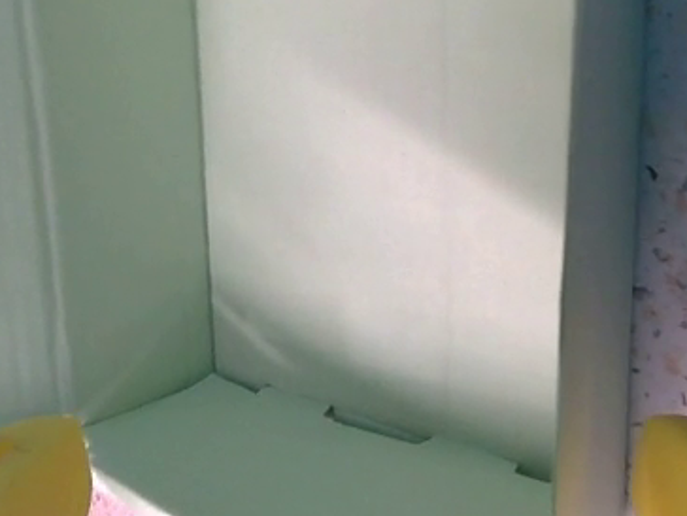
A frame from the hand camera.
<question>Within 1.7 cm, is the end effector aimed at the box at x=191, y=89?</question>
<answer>No</answer>
